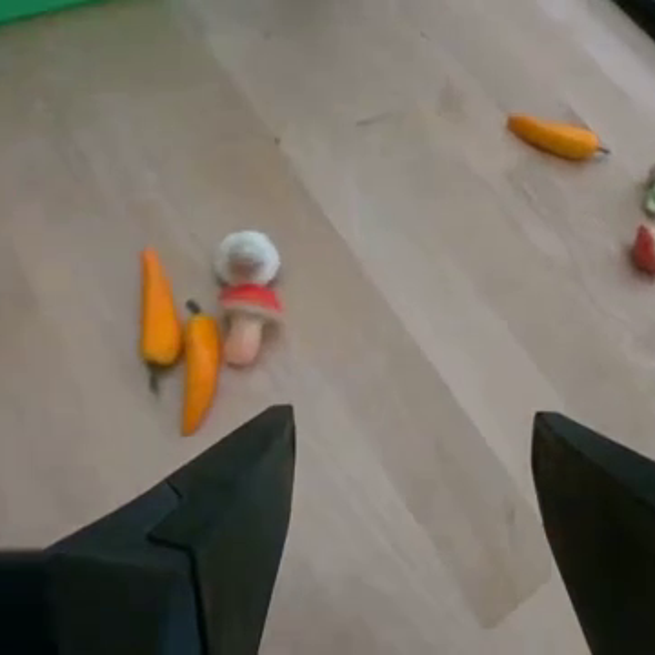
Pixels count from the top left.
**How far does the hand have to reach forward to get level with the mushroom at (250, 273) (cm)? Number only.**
16.6

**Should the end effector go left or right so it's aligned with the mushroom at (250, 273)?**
left

